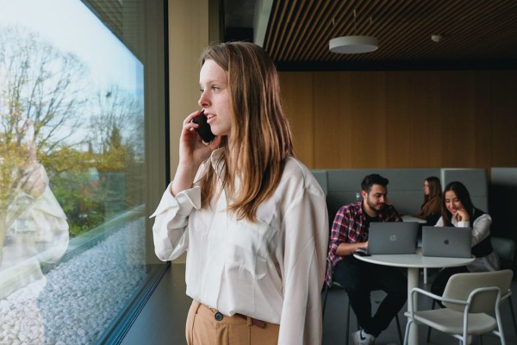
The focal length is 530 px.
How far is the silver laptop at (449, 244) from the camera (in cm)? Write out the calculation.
Opposite edges: (421, 241), (471, 243)
Real size ≈ 37.9 cm
Size in pixels = √((471 − 421)² + (243 − 241)²) = 50 px
Depth = focal length × real size ÷ size in pixels = 530 × 37.9 ÷ 50 = 401.7 cm
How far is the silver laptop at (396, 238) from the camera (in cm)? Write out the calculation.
Opposite edges: (367, 238), (417, 238)
Real size ≈ 38.0 cm
Size in pixels = 417 − 367 = 50 px
Depth = focal length × real size ÷ size in pixels = 530 × 38.0 ÷ 50 = 402.8 cm
